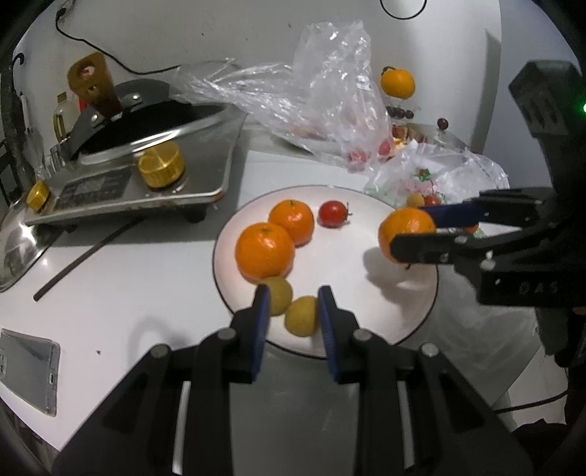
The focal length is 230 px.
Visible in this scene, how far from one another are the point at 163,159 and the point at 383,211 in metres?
0.21

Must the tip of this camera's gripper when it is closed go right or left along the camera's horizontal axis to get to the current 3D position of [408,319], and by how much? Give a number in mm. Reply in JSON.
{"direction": "right", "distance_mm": 78}

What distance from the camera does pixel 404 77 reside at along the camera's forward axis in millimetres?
416

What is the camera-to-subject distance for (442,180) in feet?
0.90

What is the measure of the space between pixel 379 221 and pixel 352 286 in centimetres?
8.1

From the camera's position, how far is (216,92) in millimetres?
296

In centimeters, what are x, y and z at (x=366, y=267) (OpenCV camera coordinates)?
(6.4, 2.6, 18.4)

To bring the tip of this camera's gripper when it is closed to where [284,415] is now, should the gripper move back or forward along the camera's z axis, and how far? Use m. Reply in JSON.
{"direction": "back", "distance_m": 0.028}

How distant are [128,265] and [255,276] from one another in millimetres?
142

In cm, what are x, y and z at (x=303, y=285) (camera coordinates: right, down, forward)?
(0.9, 3.7, 16.9)

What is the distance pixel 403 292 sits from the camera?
0.518 ft

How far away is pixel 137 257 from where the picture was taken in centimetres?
19.0

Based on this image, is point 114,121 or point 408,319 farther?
point 114,121

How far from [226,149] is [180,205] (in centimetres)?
6.7

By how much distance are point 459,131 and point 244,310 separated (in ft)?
3.39

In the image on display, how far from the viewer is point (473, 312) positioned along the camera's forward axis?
0.15 metres

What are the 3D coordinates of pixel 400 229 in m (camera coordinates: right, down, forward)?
(0.071, -0.005, 0.134)

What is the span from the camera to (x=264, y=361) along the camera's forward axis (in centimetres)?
13.1

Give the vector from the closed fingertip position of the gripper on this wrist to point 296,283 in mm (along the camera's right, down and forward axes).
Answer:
(4, 1, 39)

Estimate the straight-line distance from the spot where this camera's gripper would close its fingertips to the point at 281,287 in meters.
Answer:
0.01

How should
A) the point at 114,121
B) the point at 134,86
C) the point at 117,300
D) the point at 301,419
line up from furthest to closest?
the point at 134,86
the point at 114,121
the point at 117,300
the point at 301,419

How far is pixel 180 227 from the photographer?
22.8cm

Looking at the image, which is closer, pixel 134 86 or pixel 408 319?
pixel 408 319

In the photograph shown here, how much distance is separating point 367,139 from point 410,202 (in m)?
0.14

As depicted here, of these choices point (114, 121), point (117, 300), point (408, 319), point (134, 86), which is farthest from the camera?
point (134, 86)

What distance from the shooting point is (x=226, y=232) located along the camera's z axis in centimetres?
17.9

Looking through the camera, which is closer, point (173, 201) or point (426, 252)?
point (426, 252)
